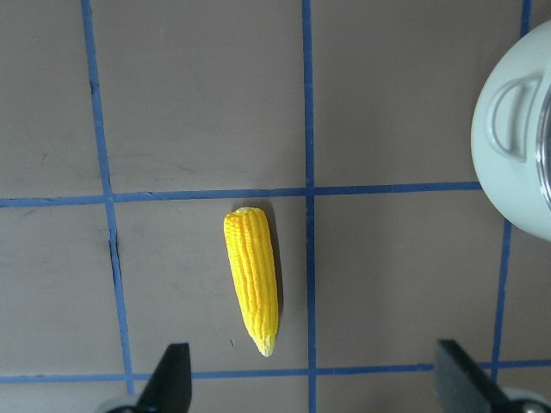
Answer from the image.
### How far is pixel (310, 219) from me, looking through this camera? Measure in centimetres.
47.9 cm

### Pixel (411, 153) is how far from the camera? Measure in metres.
0.462 m

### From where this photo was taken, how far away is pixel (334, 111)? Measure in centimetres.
45.2 cm

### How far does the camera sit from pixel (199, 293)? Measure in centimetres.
49.7 cm

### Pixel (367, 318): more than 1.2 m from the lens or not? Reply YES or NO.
NO

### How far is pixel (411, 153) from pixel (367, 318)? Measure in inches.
8.4 in

